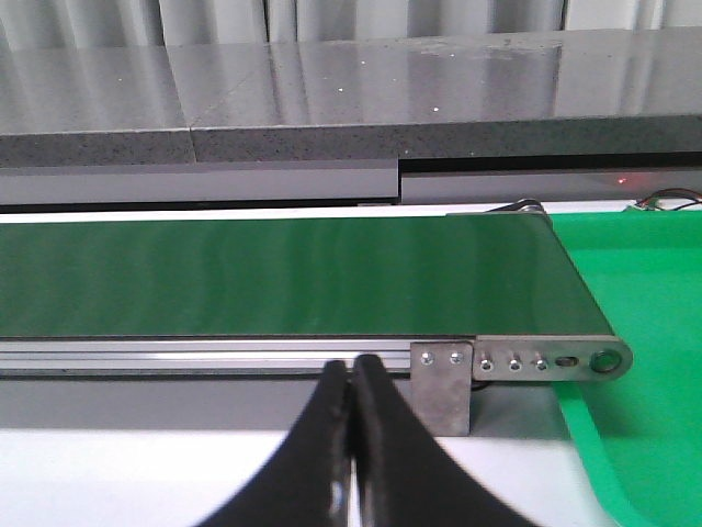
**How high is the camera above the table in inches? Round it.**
10

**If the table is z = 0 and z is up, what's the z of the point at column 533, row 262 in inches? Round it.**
3

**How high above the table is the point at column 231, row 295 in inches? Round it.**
3

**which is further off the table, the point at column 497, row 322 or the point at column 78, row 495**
point at column 497, row 322

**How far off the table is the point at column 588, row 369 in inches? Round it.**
2

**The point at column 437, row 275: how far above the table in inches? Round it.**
3

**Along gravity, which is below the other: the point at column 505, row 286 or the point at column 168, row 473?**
point at column 168, row 473

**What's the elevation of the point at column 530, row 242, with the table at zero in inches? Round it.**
3

